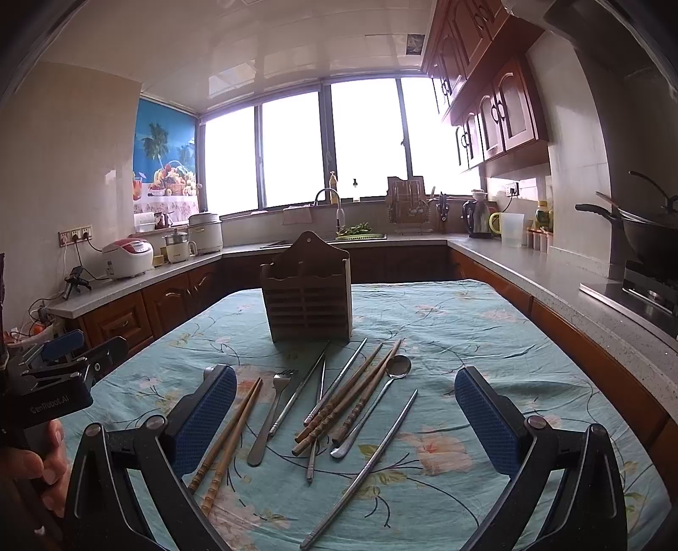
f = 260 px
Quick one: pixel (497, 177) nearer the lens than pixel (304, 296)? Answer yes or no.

no

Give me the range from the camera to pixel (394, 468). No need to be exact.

0.2 m

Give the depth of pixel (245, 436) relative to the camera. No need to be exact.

0.2 m

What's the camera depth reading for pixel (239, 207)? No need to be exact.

2.3 m

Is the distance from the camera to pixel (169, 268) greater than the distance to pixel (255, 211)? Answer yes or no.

no

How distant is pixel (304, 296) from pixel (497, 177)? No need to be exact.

1.9 m

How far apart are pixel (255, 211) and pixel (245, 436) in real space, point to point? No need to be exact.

2.1 m

